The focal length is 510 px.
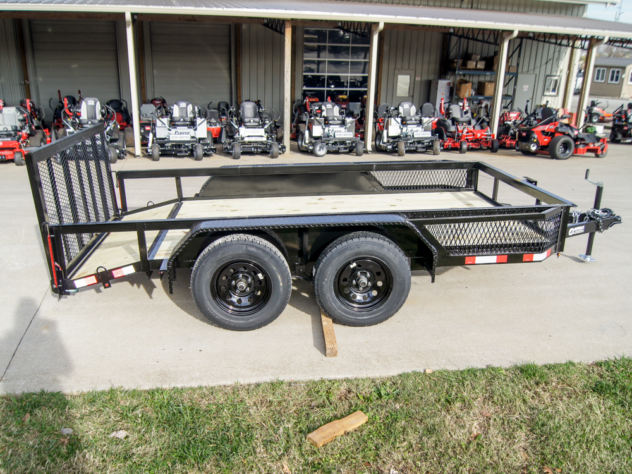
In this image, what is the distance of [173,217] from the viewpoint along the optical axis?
4629 mm

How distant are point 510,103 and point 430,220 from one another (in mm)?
17809

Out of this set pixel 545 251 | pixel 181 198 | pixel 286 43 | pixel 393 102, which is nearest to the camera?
pixel 545 251

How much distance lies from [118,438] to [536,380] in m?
2.60

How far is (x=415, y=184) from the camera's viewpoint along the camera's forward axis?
19.1 ft

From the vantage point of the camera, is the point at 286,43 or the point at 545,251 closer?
the point at 545,251

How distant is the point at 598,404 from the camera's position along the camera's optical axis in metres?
3.08

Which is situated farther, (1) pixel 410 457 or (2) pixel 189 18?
(2) pixel 189 18

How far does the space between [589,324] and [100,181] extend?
14.9 ft

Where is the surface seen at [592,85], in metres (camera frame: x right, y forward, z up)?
(23.82, 43.53, 13.04)

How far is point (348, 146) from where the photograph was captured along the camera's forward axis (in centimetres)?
1292

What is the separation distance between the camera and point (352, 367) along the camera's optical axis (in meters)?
3.45

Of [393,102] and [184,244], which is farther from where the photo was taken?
[393,102]

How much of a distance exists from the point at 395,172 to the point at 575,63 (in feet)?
52.0

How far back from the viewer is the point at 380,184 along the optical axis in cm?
579

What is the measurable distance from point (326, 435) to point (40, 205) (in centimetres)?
249

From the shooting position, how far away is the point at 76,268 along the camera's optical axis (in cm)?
386

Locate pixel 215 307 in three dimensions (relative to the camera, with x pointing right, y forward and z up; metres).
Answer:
(-0.75, 3.73, -0.52)

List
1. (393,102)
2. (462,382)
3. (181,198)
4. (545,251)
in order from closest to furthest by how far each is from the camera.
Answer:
(462,382) < (545,251) < (181,198) < (393,102)

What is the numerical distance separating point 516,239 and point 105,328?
3.35 metres

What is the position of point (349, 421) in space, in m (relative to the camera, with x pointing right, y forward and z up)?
(0.19, 2.88, -1.05)

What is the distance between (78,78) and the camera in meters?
16.2

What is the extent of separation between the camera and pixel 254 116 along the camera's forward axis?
1296 centimetres
